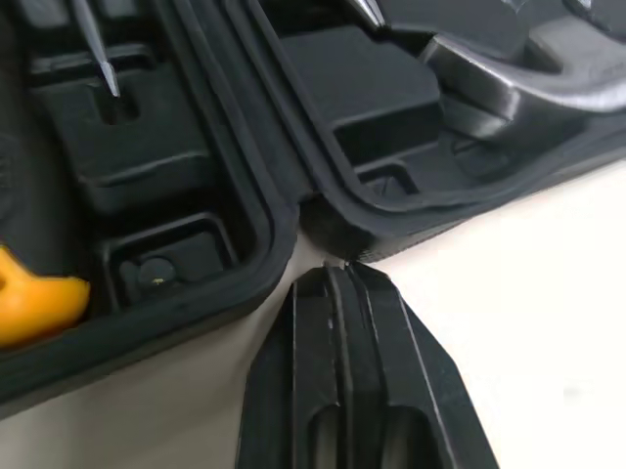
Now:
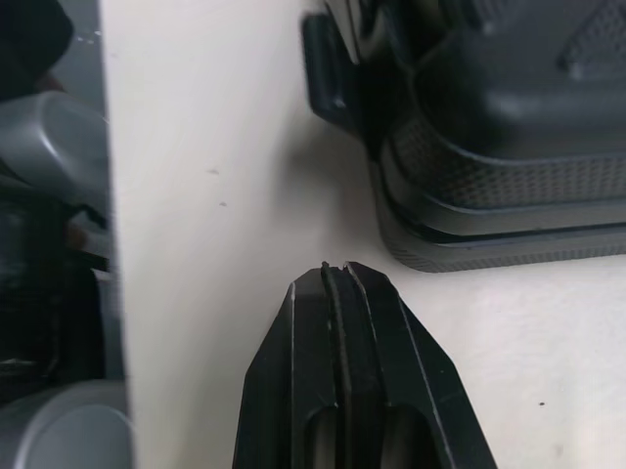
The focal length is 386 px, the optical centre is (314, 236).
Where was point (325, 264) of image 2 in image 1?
on the gripper
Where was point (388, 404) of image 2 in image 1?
on the gripper
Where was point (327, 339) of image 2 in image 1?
on the gripper
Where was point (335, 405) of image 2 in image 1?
on the gripper
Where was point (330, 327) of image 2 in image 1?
on the gripper
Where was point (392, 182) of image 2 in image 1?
on the gripper
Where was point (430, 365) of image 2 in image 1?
on the gripper
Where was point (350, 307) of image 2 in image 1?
on the gripper
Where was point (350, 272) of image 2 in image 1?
on the gripper
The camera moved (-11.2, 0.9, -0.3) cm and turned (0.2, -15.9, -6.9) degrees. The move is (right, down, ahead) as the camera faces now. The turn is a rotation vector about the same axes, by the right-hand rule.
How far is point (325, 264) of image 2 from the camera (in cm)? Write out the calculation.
Same point in image 1: it moves with the camera, so can't triangulate
Depth ≈ 8.5 cm
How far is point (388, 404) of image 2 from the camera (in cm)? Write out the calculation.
Same point in image 1: it moves with the camera, so can't triangulate
Depth ≈ 5.5 cm
